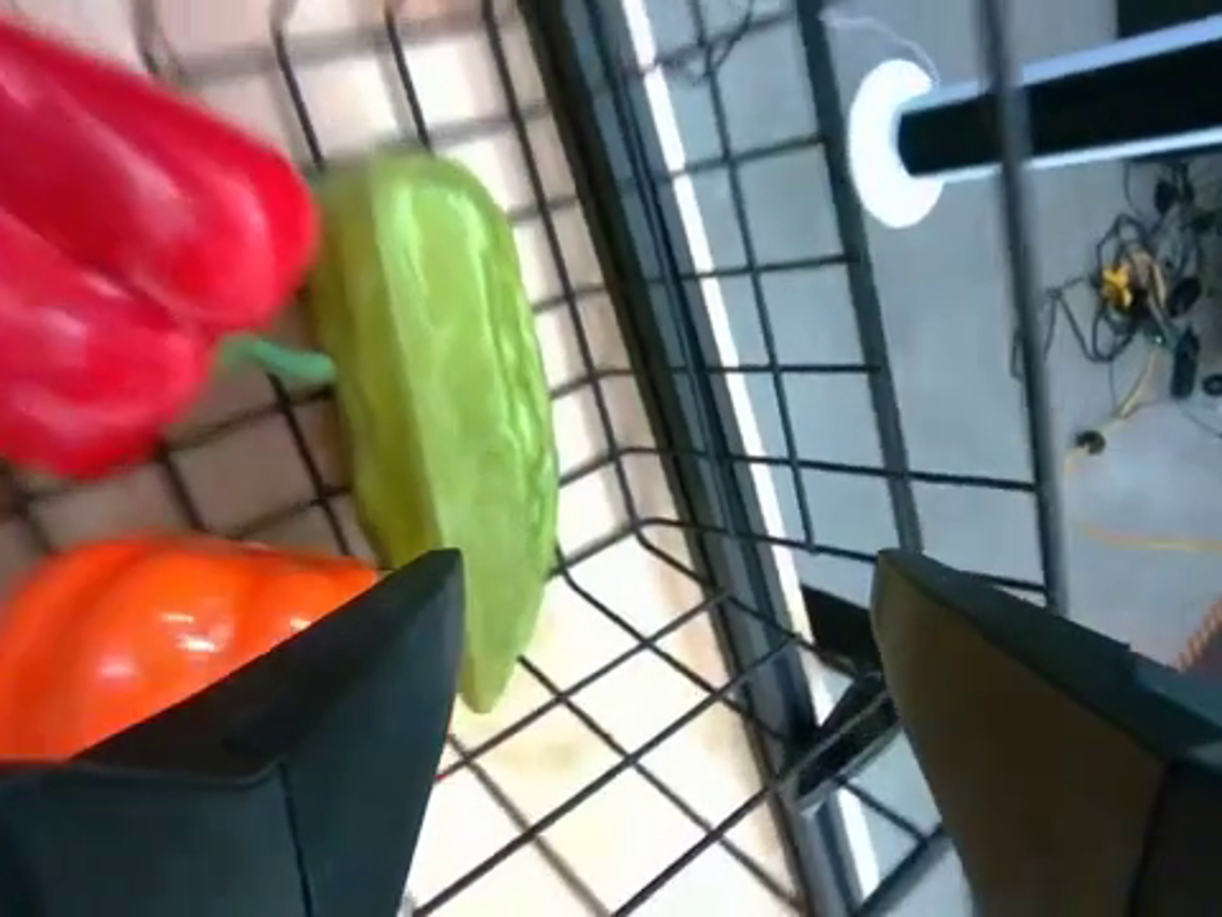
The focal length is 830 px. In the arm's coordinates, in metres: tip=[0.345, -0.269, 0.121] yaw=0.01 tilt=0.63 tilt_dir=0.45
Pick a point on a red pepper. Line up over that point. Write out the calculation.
Red pepper: at (24, 238)
Where the gripper would land: (446, 507)
Error right in the picture ≈ -0.072 m
Error up in the picture ≈ 0.049 m
Picture right, in the arm's axes = (cos(yaw), sin(yaw)) = (cos(0.01), sin(0.01)) = (1.000, 0.010)
Picture up, in the arm's axes = (-sin(yaw), cos(yaw)) = (-0.010, 1.000)
Move = error right × picture right + error up × picture up = -0.072 × (1.000, 0.010) + 0.049 × (-0.010, 1.000) = (-0.072, 0.048) m
Goal = tip + move = (0.345, -0.269) + (-0.072, 0.048) = (0.273, -0.221) m
Distance to move = √((-0.072)² + 0.048²) = 0.087 m
Lined up before moving (within 0.02 m)? 0.087 ≥ 0.02, so no
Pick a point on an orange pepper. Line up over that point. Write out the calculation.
Orange pepper: at (133, 635)
Where the gripper would land: (446, 507)
Error right in the picture ≈ -0.061 m
Error up in the picture ≈ -0.011 m
Picture right, in the arm's axes = (cos(yaw), sin(yaw)) = (cos(0.01), sin(0.01)) = (1.000, 0.010)
Picture up, in the arm's axes = (-sin(yaw), cos(yaw)) = (-0.010, 1.000)
Move = error right × picture right + error up × picture up = -0.061 × (1.000, 0.010) + (-0.011) × (-0.010, 1.000) = (-0.061, -0.012) m
Goal = tip + move = (0.345, -0.269) + (-0.061, -0.012) = (0.284, -0.281) m
Distance to move = √((-0.061)² + (-0.012)²) = 0.062 m
Lined up before moving (within 0.02 m)? 0.062 ≥ 0.02, so no
